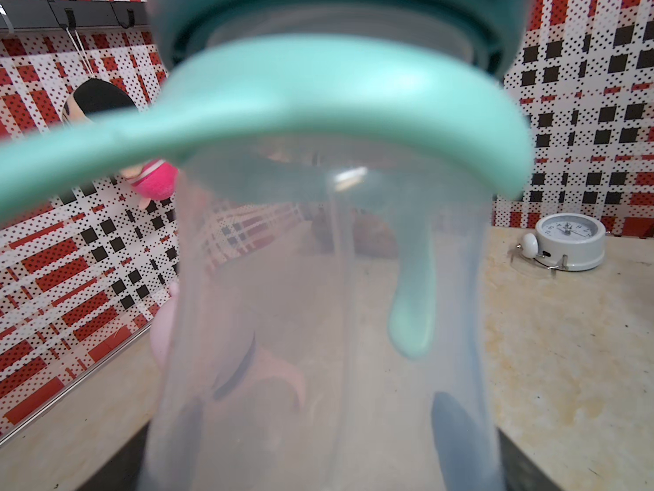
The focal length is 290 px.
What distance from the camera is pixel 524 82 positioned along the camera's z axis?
1.652ft

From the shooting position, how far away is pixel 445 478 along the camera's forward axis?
0.214ft

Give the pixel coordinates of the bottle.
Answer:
[324,341]

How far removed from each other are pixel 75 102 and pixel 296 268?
46.4cm

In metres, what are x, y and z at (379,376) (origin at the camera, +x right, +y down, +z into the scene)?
(0.012, 0.029, 0.071)

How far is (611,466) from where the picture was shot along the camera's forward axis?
0.822ft

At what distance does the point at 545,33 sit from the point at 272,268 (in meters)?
0.611

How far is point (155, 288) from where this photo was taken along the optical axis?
58.7cm

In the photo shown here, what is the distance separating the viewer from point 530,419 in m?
0.289

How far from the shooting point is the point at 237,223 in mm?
65

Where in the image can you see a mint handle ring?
[301,99]

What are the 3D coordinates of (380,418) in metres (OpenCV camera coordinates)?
(0.012, 0.037, 0.069)

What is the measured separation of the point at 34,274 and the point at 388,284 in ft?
1.887

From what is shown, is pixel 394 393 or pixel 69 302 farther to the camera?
pixel 69 302

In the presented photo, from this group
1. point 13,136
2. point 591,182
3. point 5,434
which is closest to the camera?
point 13,136

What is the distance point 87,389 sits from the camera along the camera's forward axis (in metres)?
0.427

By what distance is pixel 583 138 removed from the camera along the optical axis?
0.499m

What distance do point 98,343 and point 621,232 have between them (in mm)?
938

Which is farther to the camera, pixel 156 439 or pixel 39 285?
pixel 39 285
